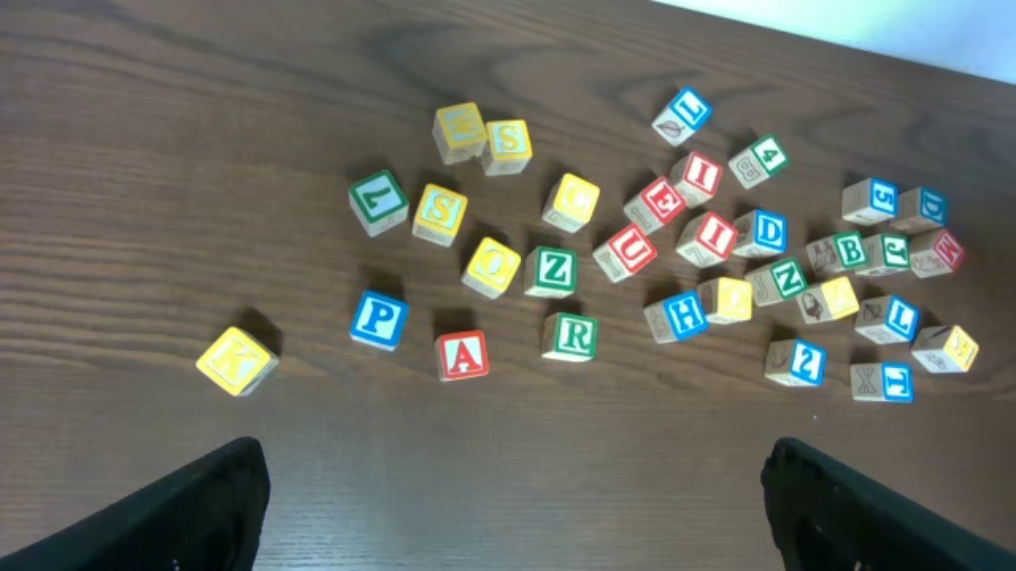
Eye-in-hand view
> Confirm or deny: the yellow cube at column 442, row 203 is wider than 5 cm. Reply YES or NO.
NO.
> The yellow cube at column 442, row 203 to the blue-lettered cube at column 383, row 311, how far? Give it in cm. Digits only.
8.3
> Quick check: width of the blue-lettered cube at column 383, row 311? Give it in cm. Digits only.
3.1
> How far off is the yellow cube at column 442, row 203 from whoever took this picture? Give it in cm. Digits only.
35.1
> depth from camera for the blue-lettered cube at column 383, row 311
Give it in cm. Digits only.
32.7
